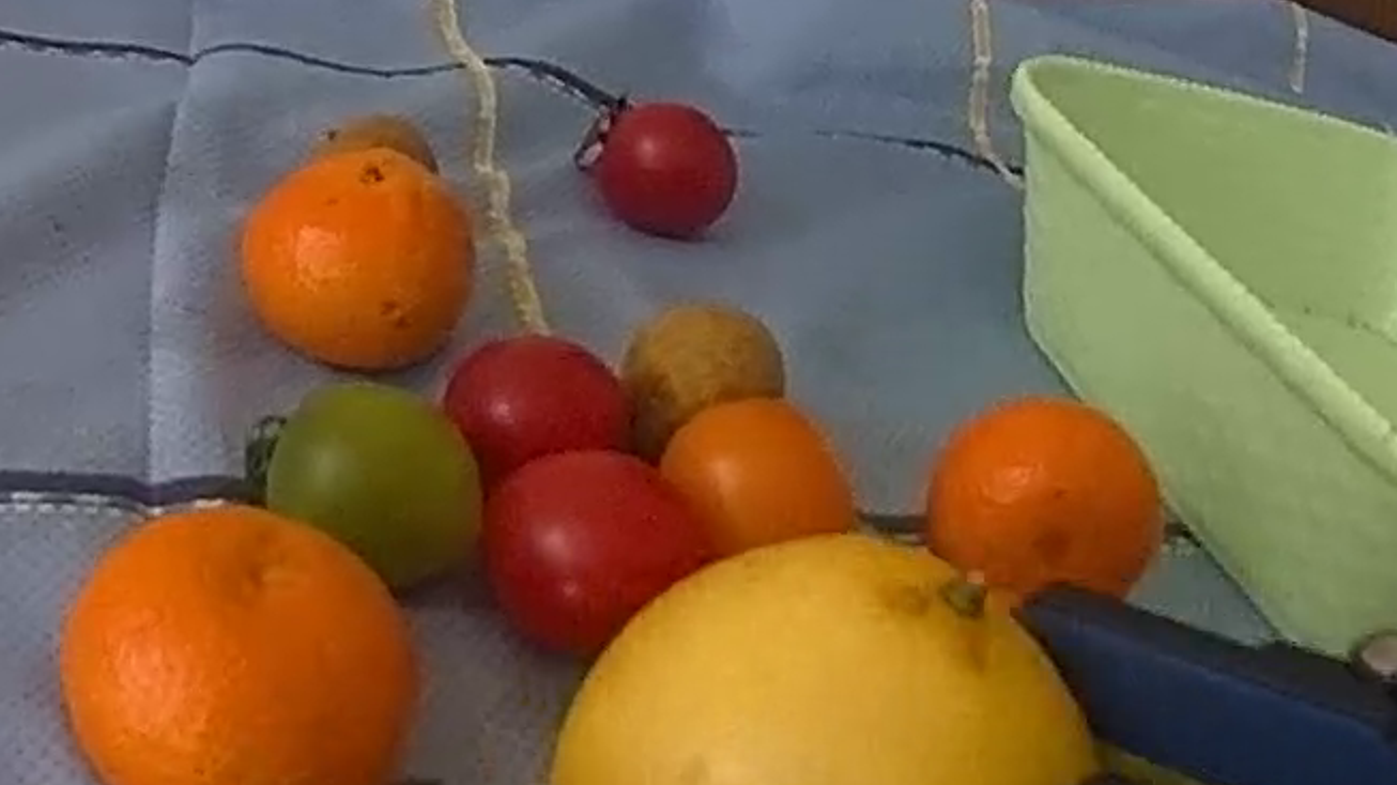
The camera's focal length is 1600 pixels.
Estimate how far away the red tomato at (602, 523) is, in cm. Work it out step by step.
Physical span ≈ 2.8 cm
Opposite edges: (501, 606), (658, 478)
Span in the image = sqrt((658 - 501)^2 + (606 - 478)^2) = 203 px
Depth = focal length * physical span / span in the image = 1600 * 2.8 / 203 = 22.1 cm
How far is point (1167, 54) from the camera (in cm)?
51.6
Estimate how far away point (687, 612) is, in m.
0.165
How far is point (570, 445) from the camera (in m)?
0.234
